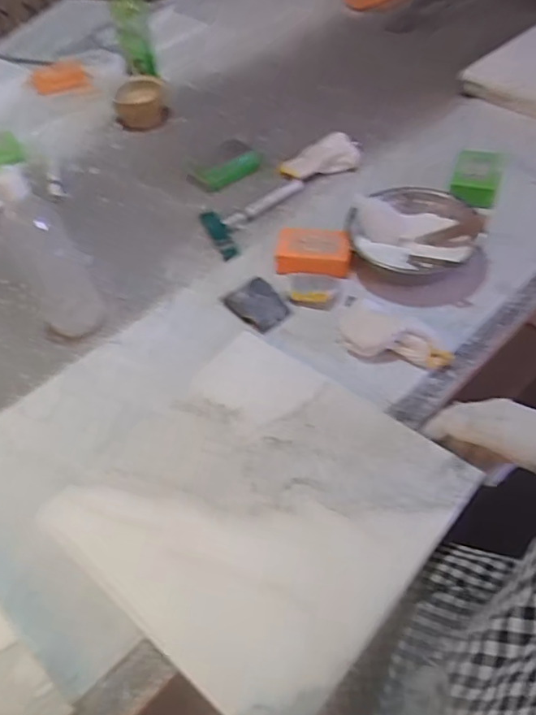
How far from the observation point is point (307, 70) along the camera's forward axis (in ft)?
3.89

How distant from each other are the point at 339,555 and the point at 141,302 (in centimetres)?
41.4

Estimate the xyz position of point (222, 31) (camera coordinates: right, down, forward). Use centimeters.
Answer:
(-9.6, -68.6, 122.2)

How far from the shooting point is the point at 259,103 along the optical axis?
102.2 centimetres

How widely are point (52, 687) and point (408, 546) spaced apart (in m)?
0.31

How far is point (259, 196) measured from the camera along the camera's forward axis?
0.83m

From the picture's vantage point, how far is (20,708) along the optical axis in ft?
1.31

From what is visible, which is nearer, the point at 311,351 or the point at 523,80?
the point at 311,351

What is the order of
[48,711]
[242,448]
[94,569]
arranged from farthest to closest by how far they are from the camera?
[242,448], [94,569], [48,711]

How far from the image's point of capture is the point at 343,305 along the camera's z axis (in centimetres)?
67.7

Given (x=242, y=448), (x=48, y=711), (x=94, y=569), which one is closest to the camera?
(x=48, y=711)

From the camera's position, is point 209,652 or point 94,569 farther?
point 94,569

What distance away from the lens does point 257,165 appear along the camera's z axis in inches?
35.09

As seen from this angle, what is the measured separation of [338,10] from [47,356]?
1053mm

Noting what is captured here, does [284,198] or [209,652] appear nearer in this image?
[209,652]

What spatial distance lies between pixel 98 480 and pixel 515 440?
391 mm

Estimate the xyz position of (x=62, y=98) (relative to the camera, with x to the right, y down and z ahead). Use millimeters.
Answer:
(-395, -492, 1095)

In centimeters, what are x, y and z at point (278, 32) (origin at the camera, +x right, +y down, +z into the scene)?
(2.1, -69.5, 124.5)

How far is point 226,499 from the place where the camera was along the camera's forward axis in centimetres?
52.3

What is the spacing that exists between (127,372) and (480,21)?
1091 mm

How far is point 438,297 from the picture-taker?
26.92 inches

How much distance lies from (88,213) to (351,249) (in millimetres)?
416

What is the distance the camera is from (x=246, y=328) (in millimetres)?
663
